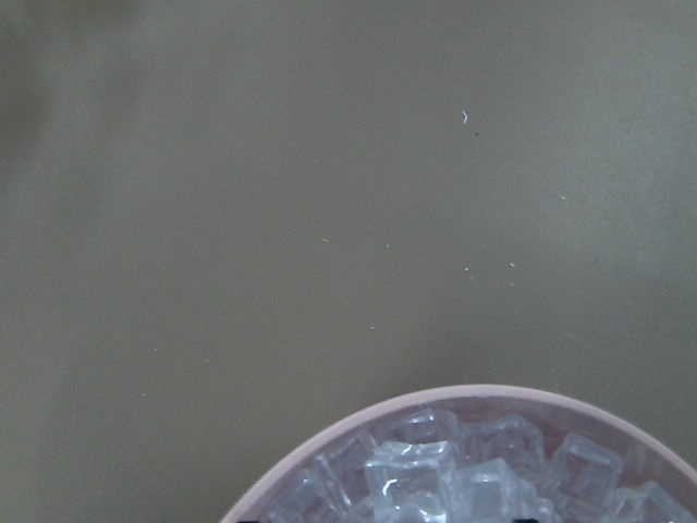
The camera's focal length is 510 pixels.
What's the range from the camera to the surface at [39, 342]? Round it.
Depth: 0.23 m.

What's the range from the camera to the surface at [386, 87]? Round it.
Depth: 0.28 m.

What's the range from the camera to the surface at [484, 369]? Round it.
Depth: 0.25 m.

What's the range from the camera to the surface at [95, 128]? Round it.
Depth: 0.25 m.

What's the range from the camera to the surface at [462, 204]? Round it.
Depth: 0.27 m.

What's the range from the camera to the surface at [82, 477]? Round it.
Depth: 0.22 m.

